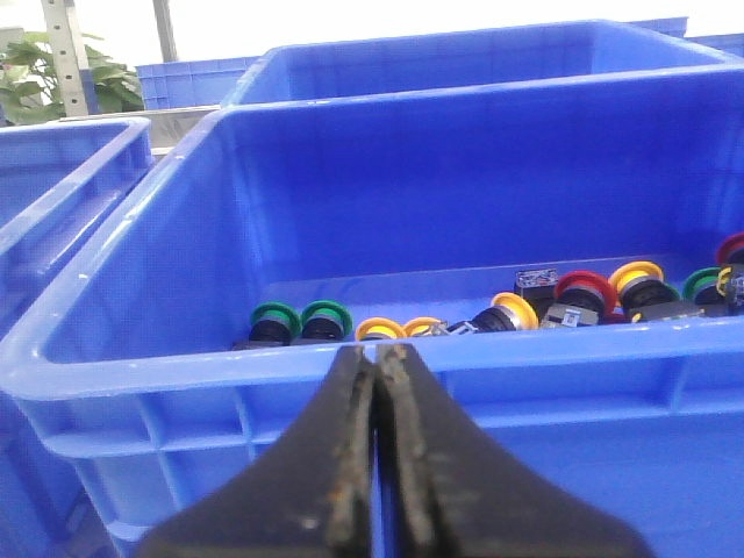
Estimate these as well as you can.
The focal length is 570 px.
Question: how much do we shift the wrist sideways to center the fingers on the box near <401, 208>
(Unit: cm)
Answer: 2.9 to the right

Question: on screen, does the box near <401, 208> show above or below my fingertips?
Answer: above

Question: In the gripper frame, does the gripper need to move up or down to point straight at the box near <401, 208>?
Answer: down

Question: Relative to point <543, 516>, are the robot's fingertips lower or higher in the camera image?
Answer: higher

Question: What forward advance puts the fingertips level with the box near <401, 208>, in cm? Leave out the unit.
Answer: 35.6

